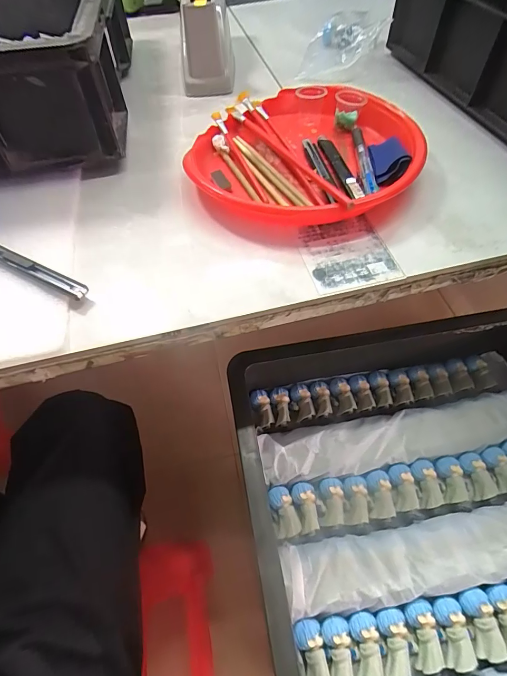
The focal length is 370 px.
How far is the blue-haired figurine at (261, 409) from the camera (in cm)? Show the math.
Endpoints: (256, 390), (269, 428)
Actual span ~ 5.2 cm
Span in the image = sqrt((269 - 256)**2 + (428 - 390)**2) = 40 px
Depth = focal length * actual span / span in the image = 370 * 5.2 / 40 = 48.1 cm
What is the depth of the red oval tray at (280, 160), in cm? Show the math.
Endpoints: (183, 170), (426, 140)
Actual span ~ 27.0 cm
Span in the image = sqrt((426 - 183)**2 + (170 - 140)**2) = 245 px
Depth = focal length * actual span / span in the image = 370 * 27.0 / 245 = 40.8 cm
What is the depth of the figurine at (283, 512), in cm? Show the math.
Endpoints: (278, 486), (291, 538)
Actual span ~ 6.2 cm
Span in the image = sqrt((291 - 278)**2 + (538 - 486)**2) = 54 px
Depth = focal length * actual span / span in the image = 370 * 6.2 / 54 = 42.5 cm
